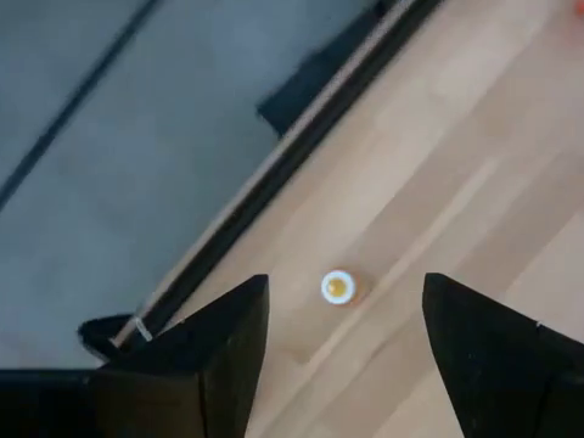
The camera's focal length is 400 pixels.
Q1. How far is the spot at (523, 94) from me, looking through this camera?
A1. 40.5 centimetres.

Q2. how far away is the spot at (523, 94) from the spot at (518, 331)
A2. 42.5 centimetres.

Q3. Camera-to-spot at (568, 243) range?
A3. 36.8 centimetres.

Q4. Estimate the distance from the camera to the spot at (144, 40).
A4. 165.7 centimetres.

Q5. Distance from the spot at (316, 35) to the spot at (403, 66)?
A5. 110.1 centimetres.

